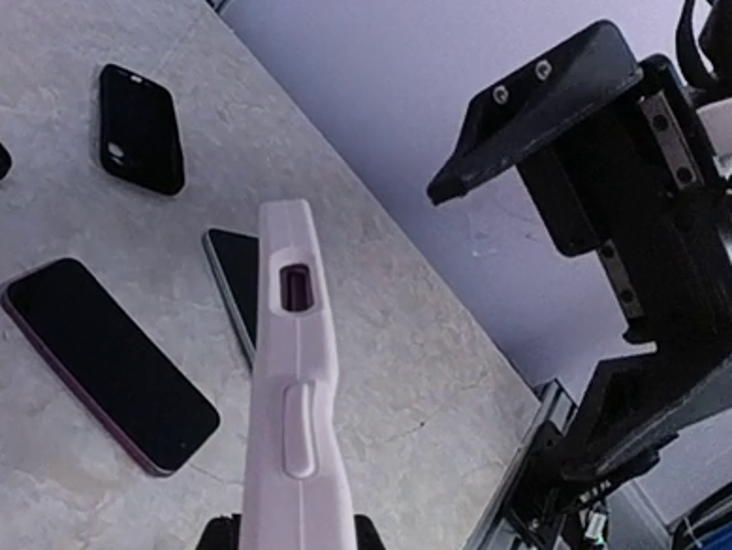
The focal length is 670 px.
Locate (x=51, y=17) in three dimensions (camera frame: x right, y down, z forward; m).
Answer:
(-0.305, -0.251, 0.567)

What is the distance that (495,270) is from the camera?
863 mm

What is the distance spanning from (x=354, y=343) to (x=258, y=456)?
511 millimetres

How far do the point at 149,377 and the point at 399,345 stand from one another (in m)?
0.298

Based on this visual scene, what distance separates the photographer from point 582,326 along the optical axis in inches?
32.63

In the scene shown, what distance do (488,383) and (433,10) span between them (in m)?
0.472

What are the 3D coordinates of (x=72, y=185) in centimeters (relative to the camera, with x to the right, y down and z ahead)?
(-21.4, -6.4, 45.1)

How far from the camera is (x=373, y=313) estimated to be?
25.20 inches

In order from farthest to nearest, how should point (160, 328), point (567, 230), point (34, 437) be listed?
point (160, 328)
point (34, 437)
point (567, 230)

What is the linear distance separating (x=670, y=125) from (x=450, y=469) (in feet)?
1.380

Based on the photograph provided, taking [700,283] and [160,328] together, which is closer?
[700,283]

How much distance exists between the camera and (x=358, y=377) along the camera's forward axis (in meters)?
0.555

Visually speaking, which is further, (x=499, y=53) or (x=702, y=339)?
(x=499, y=53)

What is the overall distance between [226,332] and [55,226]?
0.473 ft

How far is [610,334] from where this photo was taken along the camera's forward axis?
0.814 meters

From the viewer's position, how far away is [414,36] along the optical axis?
83.8 cm

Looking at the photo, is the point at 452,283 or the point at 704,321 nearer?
the point at 704,321

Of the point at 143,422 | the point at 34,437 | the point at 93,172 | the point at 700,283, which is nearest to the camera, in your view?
the point at 700,283

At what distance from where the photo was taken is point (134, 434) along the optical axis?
0.354m

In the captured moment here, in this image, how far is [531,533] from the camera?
1.865 ft

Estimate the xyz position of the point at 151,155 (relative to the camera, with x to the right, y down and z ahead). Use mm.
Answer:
(-180, -100, 533)

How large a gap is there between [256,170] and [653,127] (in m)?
0.499

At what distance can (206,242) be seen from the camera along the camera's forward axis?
0.522 meters
